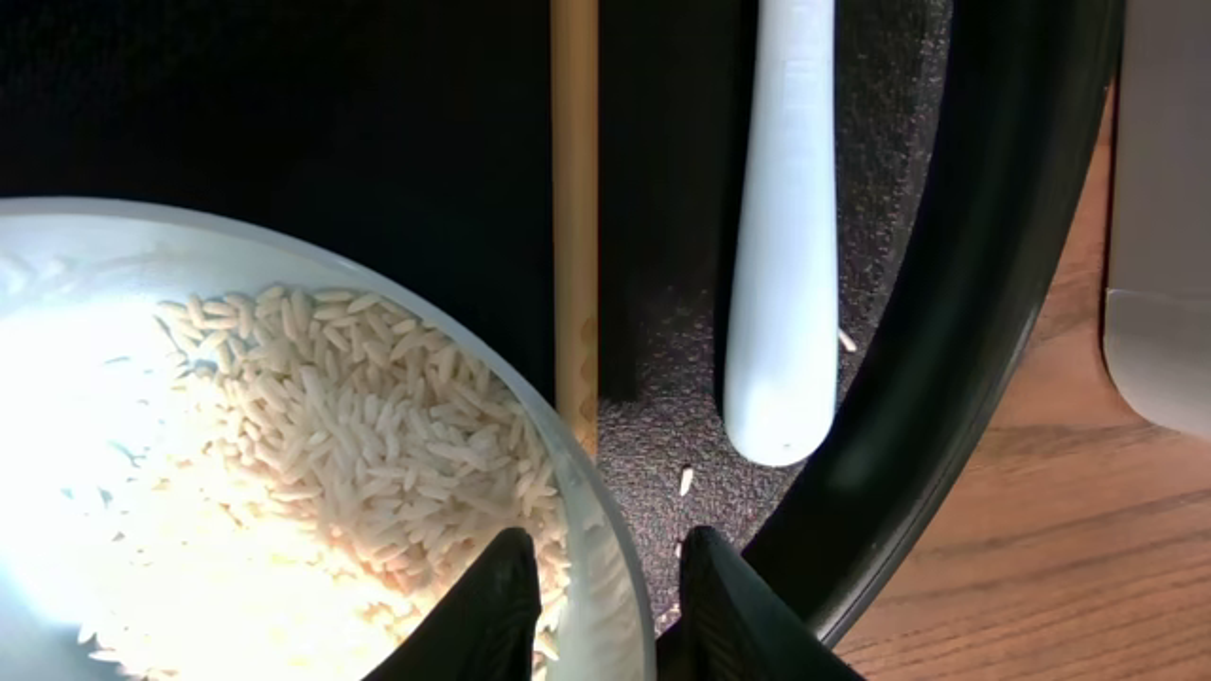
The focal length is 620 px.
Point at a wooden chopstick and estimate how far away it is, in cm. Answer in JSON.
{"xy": [574, 190], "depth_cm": 10.5}
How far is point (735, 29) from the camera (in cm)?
10.3
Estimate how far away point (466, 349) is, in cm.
10.2
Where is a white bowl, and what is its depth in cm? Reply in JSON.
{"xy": [226, 436], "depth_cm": 10.2}
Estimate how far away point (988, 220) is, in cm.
10.8
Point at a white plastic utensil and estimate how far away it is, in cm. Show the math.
Pixel: (786, 226)
Opposite edges: (721, 233), (837, 233)
Span in the image = 837 − 721 = 116 px
Actual span ≈ 2.0 cm
Depth = focal length × actual span / span in the image = 620 × 2.0 / 116 = 10.7 cm
